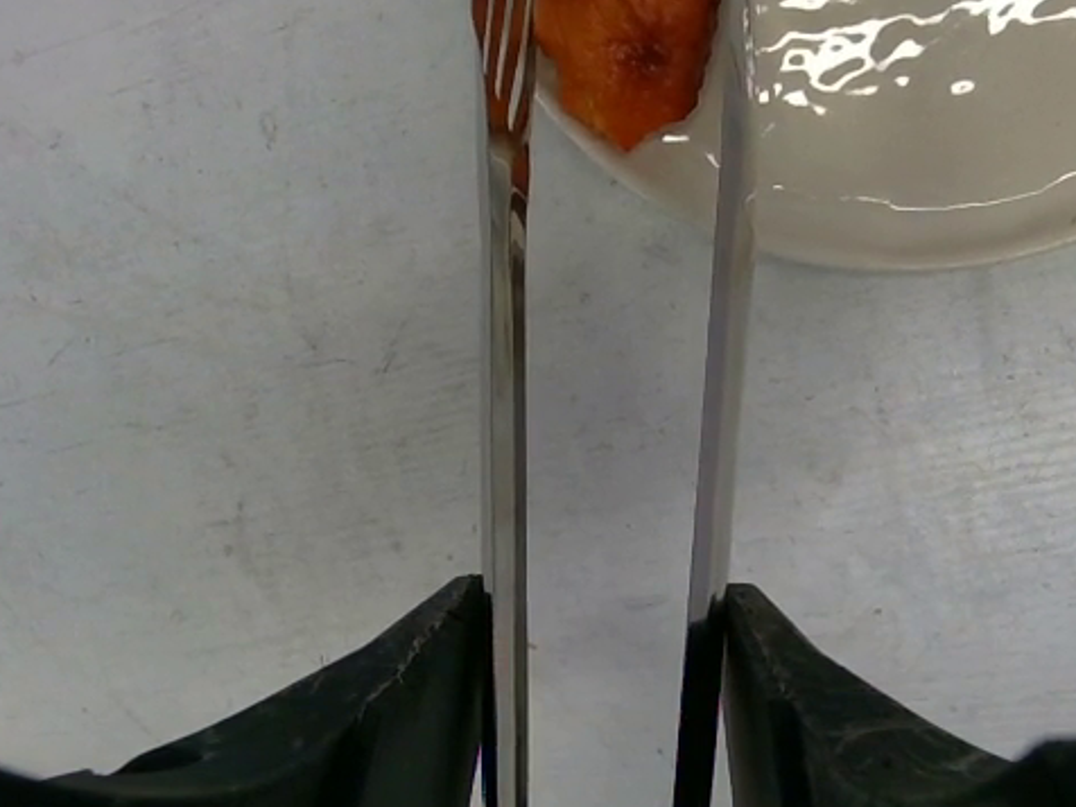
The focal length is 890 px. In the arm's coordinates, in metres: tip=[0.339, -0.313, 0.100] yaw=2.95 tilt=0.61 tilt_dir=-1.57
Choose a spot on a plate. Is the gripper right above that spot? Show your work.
Plate: pixel (973, 107)
Where the gripper would land: (663, 471)
Offset right in the image ≈ 0.067 m
Offset up in the image ≈ 0.086 m
Image right, in the arm's axes = (cos(yaw), sin(yaw)) = (cos(2.95), sin(2.95)) = (-0.982, 0.190)
Image up, in the arm's axes = (-sin(yaw), cos(yaw)) = (-0.190, -0.982)
Move = offset right × image right + offset up × image up = 0.067 × (-0.982, 0.190) + 0.086 × (-0.190, -0.982) = (-0.082, -0.072) m
Goal = tip + move = (0.339, -0.313) + (-0.082, -0.072) = (0.257, -0.385) m
Distance to move = √((-0.082)² + (-0.072)²) = 0.109 m
Lined up (within 0.02 m)? 0.109 ≥ 0.02, so no
